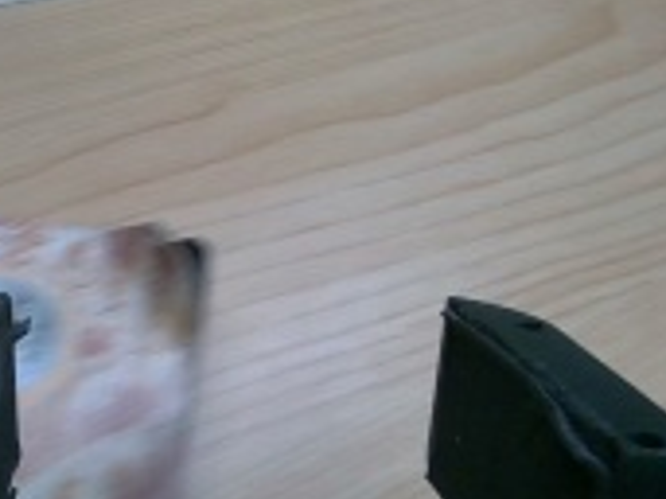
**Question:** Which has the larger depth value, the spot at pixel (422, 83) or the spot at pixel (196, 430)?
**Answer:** the spot at pixel (422, 83)

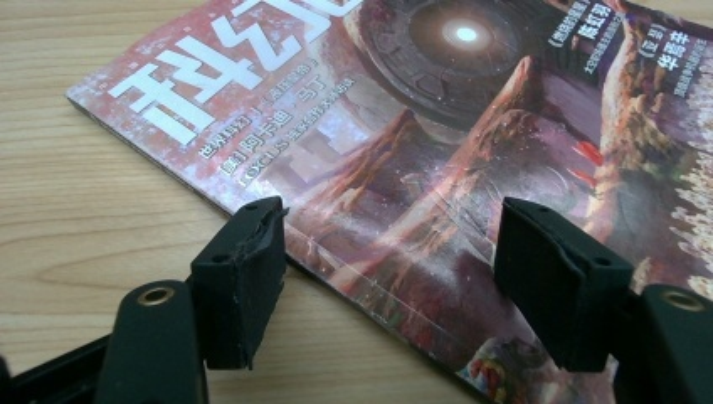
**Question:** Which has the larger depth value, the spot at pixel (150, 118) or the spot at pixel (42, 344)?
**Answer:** the spot at pixel (150, 118)

